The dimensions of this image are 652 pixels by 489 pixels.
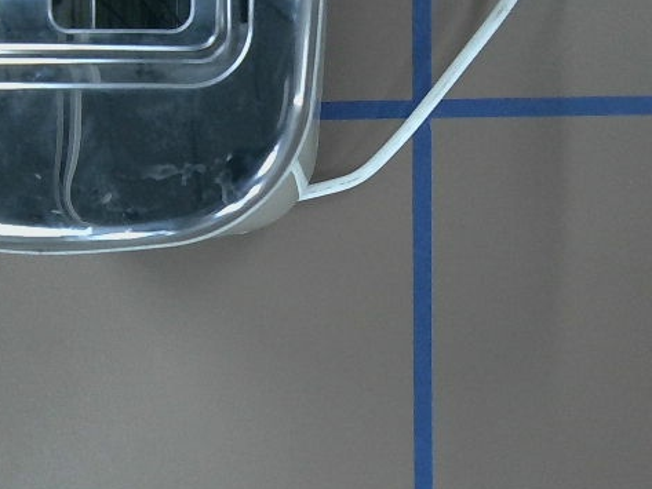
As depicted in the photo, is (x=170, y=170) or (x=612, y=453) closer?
(x=170, y=170)

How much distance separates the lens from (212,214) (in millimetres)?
167

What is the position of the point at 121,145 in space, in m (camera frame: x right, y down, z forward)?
(-0.053, -0.026, 0.163)

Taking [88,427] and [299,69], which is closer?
[299,69]

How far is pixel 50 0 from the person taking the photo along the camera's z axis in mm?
163

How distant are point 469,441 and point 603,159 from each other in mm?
167

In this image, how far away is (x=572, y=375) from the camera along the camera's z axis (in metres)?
0.349

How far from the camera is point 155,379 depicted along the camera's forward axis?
349mm

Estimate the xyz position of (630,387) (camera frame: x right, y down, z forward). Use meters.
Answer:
(0.163, 0.077, 0.350)

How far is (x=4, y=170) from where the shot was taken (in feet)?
0.537

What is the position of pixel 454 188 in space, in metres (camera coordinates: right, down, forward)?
(0.068, -0.030, 0.344)

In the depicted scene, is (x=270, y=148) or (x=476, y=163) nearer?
(x=270, y=148)

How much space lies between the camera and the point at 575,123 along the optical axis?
1.123 feet

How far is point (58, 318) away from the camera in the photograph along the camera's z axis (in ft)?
1.136

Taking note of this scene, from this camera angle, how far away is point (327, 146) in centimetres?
34.2

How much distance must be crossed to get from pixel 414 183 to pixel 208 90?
19.7cm

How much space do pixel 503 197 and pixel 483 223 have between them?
18 millimetres

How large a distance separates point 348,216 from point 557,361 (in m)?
0.137

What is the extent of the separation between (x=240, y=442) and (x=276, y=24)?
25.3 cm

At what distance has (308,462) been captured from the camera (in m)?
0.352
